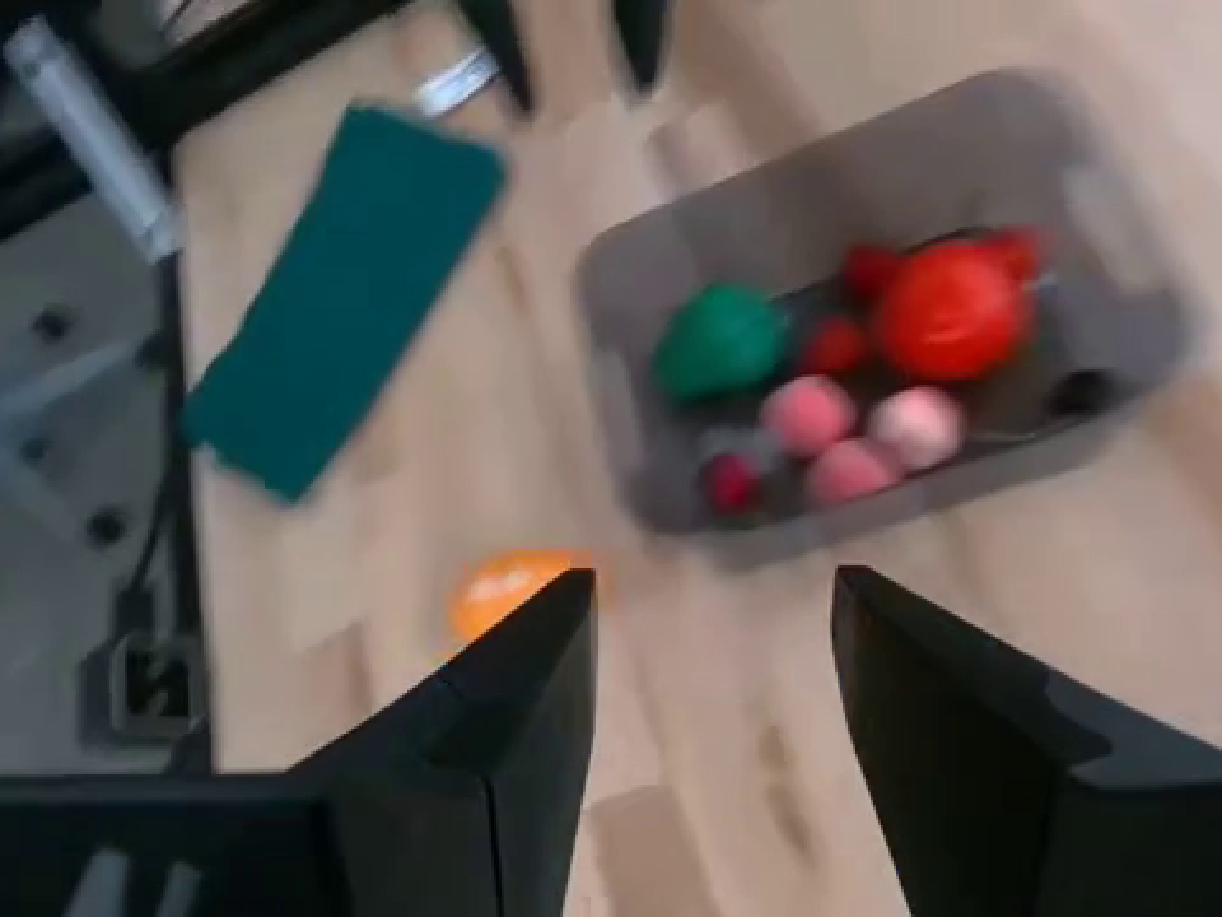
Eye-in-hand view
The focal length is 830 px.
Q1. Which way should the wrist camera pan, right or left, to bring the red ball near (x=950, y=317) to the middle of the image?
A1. right

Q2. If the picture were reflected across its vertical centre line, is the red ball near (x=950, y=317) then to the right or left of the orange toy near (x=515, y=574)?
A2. left

